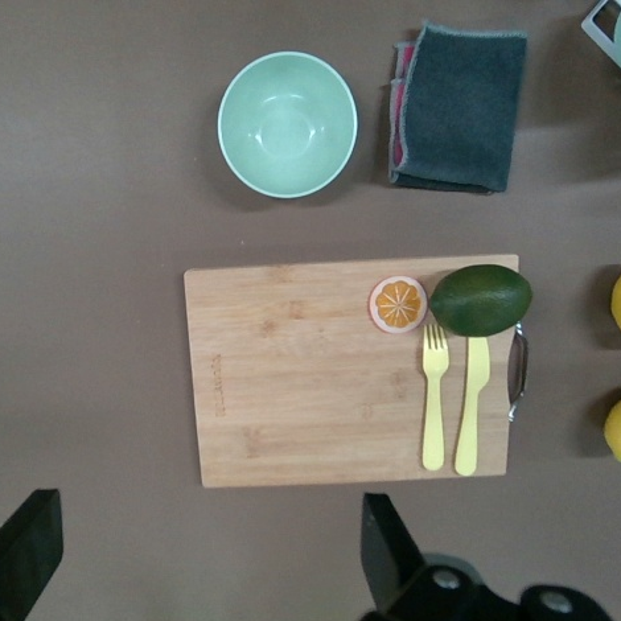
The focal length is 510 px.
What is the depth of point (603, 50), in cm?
46.6
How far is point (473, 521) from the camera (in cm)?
56.8
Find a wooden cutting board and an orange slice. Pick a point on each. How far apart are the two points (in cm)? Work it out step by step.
Wooden cutting board: pixel (309, 395), depth: about 53.0 cm
Orange slice: pixel (398, 303), depth: about 50.2 cm
Offset across the image: about 12.7 cm
Depth offset = 53.0 - 50.2 = 2.8 cm
Total distance = sqrt(offset across the image^2 + depth offset^2) = sqrt(12.7^2 + 2.8^2) = 13.0 cm
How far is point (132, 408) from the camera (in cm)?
55.3
